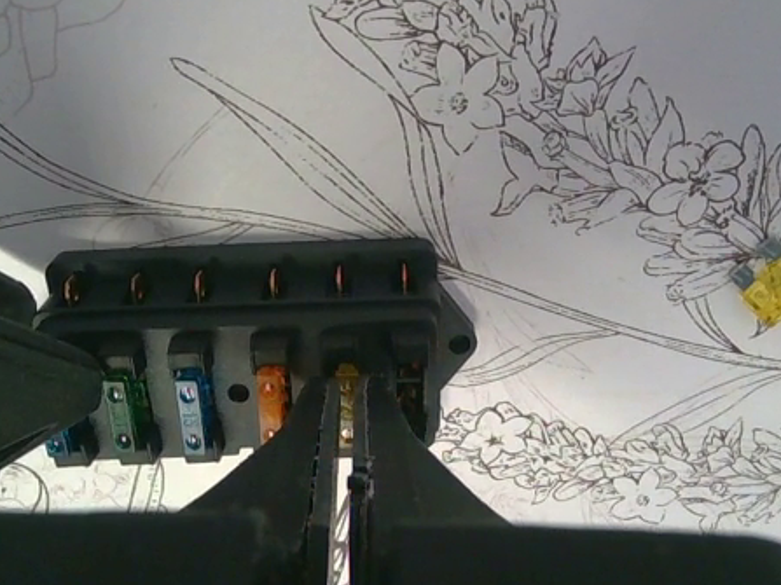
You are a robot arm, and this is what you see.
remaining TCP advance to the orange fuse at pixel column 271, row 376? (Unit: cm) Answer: About 0.9 centimeters.
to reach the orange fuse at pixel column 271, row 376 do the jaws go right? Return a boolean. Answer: false
